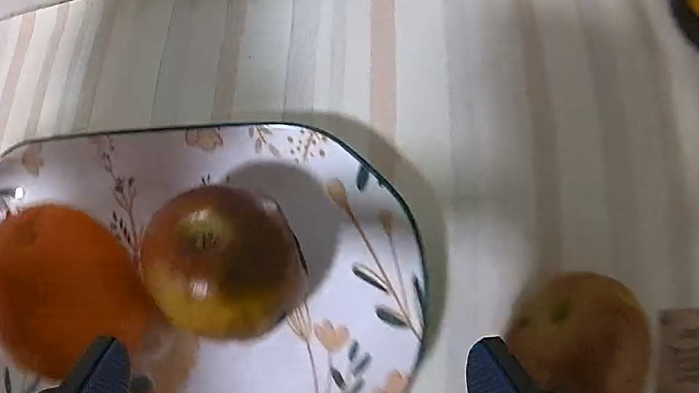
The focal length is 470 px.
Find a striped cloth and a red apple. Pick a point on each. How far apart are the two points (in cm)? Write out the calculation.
Striped cloth: pixel (569, 122), depth ≈ 20.4 cm
Red apple: pixel (224, 257), depth ≈ 16.2 cm
Offset in the image plane ≈ 17.1 cm
Depth offset = 20.4 − 16.2 = 4.2 cm
Total distance = √(offset in the image plane² + depth offset²) = √(17.1² + 4.2²) = 17.6 cm
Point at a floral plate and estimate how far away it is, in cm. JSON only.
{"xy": [362, 383], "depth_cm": 18.5}
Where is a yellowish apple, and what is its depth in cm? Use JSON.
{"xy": [584, 345], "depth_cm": 13.3}
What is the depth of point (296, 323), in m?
0.205
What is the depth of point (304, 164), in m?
0.208
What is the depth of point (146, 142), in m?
0.221
